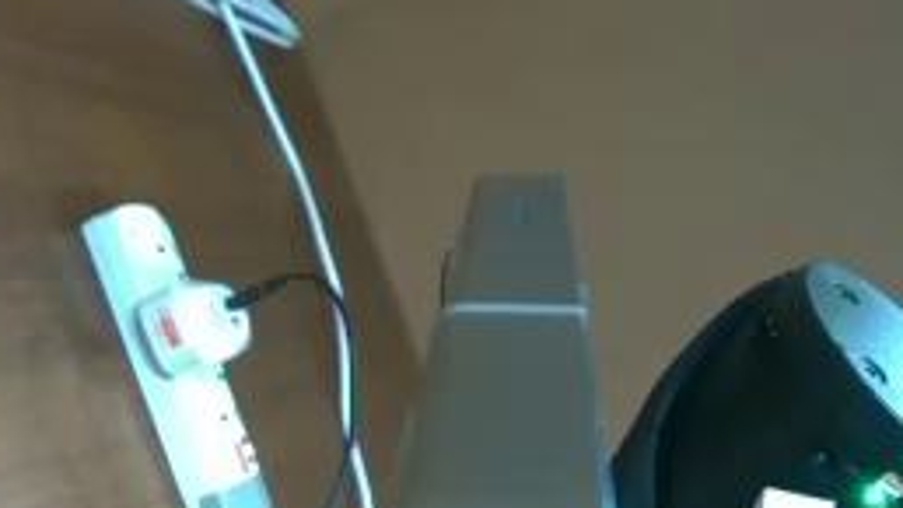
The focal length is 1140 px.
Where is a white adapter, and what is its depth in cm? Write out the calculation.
Pixel: (187, 334)
Opposite edges: (142, 388), (244, 349)
Span in the image = √((244 - 142)² + (388 - 349)²) = 109 px
Physical span ≈ 6.1 cm
Distance = focal length · physical span / span in the image = 1140 · 6.1 / 109 = 63.8 cm
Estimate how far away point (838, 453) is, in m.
0.21
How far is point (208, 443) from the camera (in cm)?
64.8
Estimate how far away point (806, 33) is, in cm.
89.6
